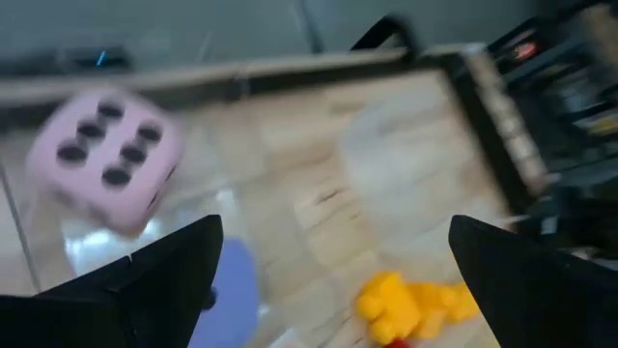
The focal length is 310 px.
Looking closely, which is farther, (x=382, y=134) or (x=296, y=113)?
(x=382, y=134)

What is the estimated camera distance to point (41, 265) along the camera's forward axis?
0.24 m

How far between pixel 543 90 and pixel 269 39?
229.8 centimetres

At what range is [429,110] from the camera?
1.778 ft

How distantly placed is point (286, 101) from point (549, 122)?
2.86 metres

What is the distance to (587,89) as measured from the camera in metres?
2.44

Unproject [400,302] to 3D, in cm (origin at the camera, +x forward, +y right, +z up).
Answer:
(35.4, 10.1, -14.2)

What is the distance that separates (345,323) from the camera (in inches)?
13.61

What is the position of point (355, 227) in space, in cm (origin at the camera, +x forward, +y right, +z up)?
(39.1, 5.6, -6.3)

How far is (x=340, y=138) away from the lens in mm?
424

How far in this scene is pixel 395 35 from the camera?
1.756ft

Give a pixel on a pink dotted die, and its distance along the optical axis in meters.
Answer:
(104, 159), 0.206 meters

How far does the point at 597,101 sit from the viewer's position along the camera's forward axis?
2.38 m

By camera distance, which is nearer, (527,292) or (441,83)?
(527,292)

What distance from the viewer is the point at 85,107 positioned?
20.9 centimetres

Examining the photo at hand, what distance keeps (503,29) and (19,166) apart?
3506 millimetres

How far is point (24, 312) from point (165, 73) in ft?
1.05

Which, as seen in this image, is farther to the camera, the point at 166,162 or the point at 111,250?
the point at 111,250
